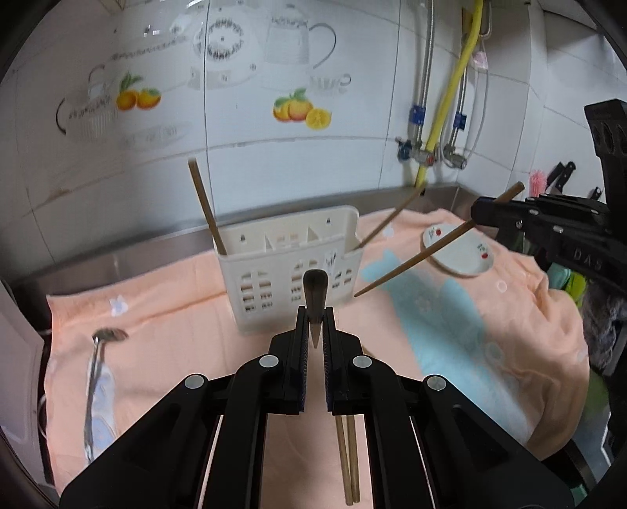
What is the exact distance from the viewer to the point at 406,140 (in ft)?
1.448

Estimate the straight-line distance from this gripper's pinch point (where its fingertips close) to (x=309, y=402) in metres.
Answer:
0.187

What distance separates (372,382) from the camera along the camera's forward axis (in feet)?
0.213

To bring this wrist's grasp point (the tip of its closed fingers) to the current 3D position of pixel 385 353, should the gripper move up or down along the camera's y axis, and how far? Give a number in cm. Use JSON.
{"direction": "down", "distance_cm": 10.8}

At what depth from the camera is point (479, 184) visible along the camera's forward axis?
550mm

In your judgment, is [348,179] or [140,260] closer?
[140,260]

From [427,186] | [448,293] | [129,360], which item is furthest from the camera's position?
[427,186]

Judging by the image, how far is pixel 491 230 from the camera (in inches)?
21.07

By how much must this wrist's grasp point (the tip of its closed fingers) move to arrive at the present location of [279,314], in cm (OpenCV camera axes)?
(-4.9, 5.0, 19.2)

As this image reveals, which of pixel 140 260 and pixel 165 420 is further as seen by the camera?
pixel 140 260

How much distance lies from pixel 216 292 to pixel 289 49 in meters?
0.392

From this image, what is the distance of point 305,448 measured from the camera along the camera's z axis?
0.661 ft

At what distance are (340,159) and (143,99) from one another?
13.34 inches

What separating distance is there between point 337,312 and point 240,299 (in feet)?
0.525

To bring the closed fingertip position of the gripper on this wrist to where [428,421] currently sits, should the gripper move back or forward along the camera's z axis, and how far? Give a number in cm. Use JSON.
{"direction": "back", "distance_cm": 8.1}

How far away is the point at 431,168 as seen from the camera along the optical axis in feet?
1.761

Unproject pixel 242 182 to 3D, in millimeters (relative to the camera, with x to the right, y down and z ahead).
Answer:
(-114, -109, 352)

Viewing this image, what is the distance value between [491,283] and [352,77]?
0.491m

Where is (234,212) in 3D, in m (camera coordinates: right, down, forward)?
(-0.132, -0.066, 0.372)

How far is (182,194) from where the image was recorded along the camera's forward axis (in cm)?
31.3

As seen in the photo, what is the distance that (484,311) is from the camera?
368mm

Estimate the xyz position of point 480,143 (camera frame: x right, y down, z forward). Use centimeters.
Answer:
(45.5, -30.2, 50.4)

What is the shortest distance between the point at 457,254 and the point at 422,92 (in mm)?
368

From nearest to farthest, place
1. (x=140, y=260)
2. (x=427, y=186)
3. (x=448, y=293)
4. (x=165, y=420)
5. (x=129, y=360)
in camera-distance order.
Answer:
(x=165, y=420), (x=129, y=360), (x=140, y=260), (x=448, y=293), (x=427, y=186)

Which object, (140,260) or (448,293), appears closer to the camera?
(140,260)

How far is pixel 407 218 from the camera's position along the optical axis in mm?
524

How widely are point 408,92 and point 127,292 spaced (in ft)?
2.067
